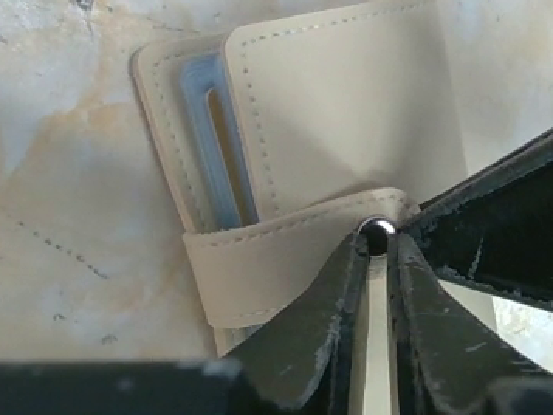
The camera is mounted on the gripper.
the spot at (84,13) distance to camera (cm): 14.3
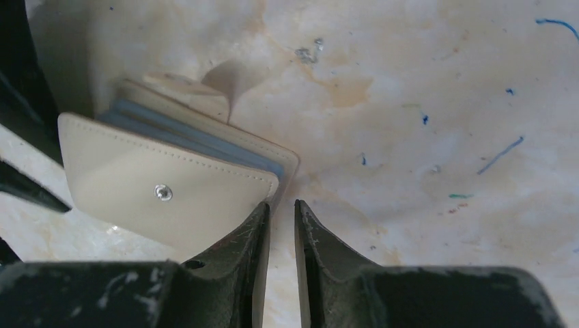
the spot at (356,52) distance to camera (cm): 13.1
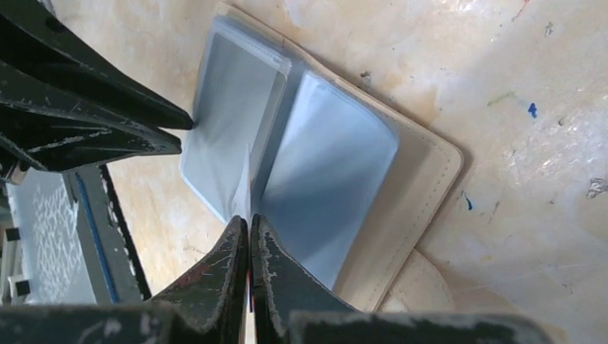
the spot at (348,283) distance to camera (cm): 17.8
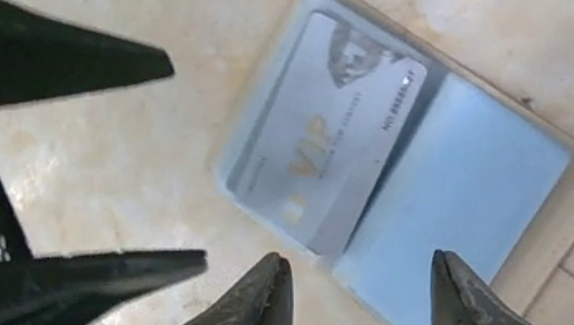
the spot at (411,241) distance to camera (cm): 26.8
